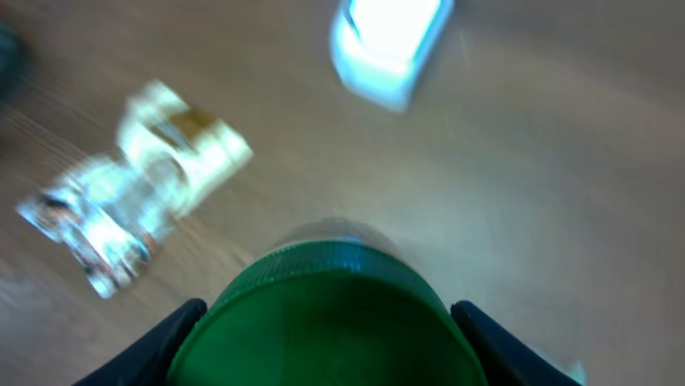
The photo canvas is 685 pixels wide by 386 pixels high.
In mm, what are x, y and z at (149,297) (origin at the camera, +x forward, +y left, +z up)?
(386, 213, -119)

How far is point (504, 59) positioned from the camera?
39.4 centimetres

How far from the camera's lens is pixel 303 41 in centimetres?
44.2

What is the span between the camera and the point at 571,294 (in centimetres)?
32.3

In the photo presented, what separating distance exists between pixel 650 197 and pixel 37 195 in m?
0.700

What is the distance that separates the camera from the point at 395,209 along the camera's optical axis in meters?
0.369

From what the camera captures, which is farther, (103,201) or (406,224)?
(103,201)

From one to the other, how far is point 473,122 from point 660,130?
18.1 cm

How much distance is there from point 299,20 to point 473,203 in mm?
317

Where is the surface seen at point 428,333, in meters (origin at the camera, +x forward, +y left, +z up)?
(0.071, -0.018, -0.029)

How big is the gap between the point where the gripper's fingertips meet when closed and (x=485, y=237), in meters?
0.293

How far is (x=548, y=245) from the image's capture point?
33.7cm

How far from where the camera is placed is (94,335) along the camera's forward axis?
0.385m

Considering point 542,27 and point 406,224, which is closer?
point 406,224

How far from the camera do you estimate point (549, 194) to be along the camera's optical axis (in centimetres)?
34.9

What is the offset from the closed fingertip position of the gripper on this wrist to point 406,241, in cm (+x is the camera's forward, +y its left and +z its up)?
(26.4, -6.9, -1.7)

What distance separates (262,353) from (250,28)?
474 mm

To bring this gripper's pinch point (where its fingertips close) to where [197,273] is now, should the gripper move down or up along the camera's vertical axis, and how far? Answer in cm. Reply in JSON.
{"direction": "down", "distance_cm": 5.7}

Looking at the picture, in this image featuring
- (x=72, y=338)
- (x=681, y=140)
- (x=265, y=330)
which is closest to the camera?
(x=265, y=330)

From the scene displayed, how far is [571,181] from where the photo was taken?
34.8 centimetres

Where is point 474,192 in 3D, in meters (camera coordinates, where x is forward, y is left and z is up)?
(0.361, -0.141, -0.001)

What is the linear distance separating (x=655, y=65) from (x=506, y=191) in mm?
208

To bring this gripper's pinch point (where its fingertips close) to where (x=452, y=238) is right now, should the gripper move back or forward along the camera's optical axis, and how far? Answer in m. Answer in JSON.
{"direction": "forward", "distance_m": 0.258}

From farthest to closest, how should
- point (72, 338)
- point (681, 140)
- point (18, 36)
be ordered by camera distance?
point (18, 36) > point (72, 338) > point (681, 140)

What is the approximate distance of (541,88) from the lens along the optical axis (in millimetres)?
378

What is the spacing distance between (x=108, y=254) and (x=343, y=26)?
1.154 ft

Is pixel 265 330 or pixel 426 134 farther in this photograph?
pixel 426 134
